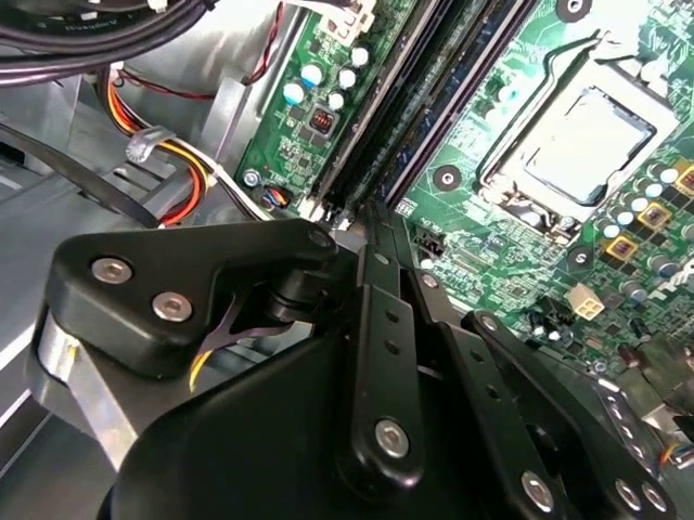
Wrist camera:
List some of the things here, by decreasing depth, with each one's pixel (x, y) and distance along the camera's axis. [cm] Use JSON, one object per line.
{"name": "green computer motherboard", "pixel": [634, 249], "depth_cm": 18.6}
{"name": "red and yellow wire", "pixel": [198, 172], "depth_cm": 17.0}
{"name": "black cable bundle", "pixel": [58, 49], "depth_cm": 10.8}

